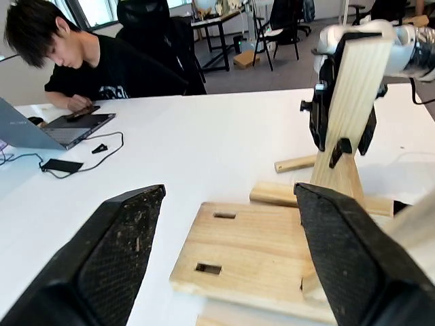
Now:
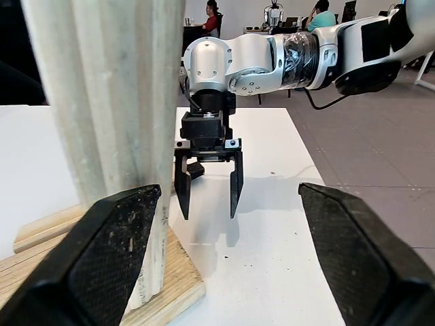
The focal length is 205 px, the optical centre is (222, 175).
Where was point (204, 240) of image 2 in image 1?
hidden
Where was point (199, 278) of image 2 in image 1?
hidden
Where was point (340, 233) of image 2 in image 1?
on the gripper
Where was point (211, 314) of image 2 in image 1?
hidden
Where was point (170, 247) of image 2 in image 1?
hidden
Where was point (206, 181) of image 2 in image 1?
hidden
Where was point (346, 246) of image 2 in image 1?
on the gripper
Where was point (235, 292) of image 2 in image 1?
hidden
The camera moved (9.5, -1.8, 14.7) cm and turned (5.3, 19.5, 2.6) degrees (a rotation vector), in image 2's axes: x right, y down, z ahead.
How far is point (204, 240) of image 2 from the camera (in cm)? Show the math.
Same point in image 1: hidden, so can't triangulate
Estimated depth ~ 25.4 cm
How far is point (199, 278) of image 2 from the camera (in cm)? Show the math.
Same point in image 1: hidden, so can't triangulate
Estimated depth ~ 19.2 cm
